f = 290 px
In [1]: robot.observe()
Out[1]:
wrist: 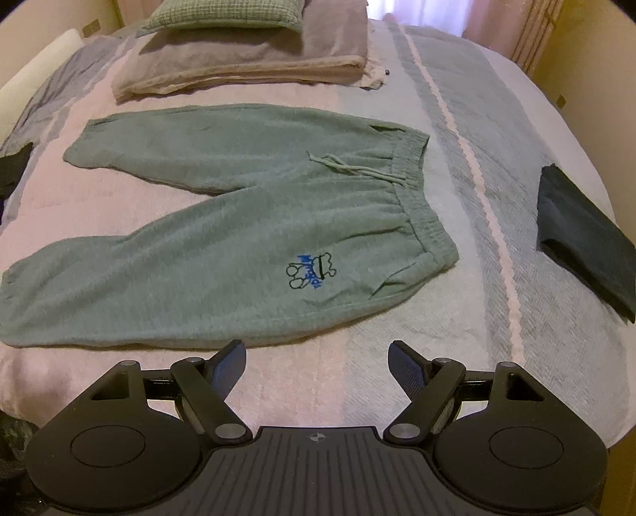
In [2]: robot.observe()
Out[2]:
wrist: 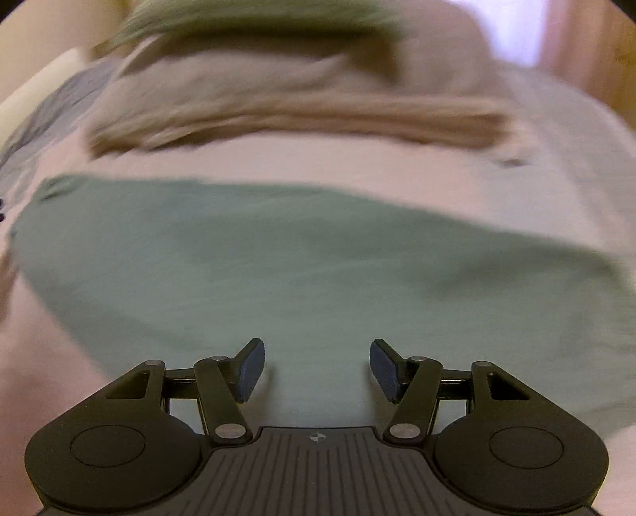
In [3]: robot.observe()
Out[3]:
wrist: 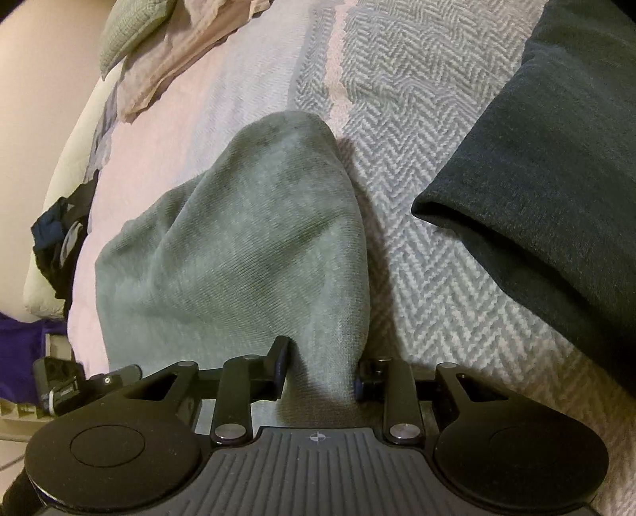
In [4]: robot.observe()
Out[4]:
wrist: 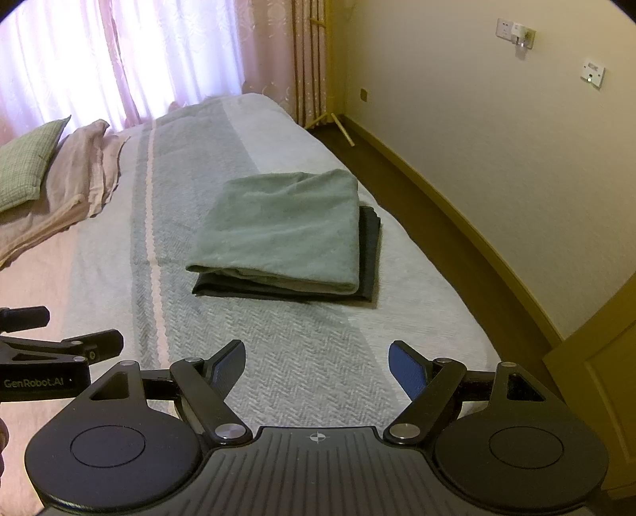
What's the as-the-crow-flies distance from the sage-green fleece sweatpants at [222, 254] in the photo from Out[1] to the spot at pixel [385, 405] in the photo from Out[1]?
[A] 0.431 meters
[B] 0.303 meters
B
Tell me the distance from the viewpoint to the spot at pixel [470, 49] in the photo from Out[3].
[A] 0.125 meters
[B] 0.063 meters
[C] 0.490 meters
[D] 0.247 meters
A
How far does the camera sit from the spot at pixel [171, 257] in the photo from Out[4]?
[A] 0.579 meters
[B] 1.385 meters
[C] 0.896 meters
A
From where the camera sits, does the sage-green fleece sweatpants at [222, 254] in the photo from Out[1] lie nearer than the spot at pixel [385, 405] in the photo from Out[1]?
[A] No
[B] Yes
A
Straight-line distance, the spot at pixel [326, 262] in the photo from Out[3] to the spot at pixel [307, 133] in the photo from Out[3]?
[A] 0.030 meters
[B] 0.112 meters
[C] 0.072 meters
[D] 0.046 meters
C
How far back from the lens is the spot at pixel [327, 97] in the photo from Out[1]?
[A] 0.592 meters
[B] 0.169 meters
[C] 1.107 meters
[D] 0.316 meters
A
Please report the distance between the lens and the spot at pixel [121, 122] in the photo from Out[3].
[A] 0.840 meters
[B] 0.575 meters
A
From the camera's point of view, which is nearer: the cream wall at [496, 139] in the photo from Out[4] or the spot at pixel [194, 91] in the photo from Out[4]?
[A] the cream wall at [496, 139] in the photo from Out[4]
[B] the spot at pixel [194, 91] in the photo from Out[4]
A
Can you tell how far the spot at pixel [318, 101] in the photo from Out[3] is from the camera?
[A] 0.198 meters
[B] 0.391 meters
A
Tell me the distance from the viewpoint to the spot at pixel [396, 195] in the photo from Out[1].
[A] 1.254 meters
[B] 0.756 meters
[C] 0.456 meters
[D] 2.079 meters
C
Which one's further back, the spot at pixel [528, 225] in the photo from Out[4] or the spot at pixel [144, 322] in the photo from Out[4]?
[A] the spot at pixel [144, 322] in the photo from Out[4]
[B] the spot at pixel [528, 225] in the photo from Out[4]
B
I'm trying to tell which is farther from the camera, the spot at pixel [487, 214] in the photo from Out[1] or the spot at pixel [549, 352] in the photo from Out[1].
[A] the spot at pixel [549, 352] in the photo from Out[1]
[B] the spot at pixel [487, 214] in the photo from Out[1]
B
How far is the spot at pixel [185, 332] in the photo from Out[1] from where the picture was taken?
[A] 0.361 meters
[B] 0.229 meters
A
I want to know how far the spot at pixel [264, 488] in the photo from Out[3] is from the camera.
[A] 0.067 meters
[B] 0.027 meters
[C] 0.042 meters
C
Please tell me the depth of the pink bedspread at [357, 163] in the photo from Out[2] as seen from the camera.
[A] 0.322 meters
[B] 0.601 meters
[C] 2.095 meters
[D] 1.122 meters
A
